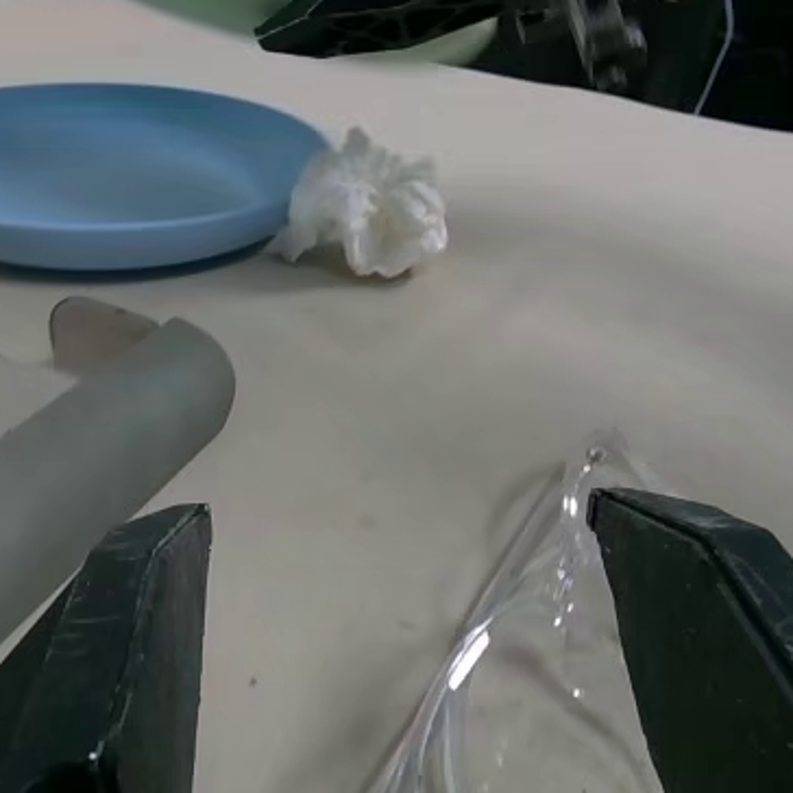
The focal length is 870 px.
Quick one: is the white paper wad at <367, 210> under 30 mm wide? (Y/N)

N.

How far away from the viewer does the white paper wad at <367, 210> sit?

Close to 29.9 cm.

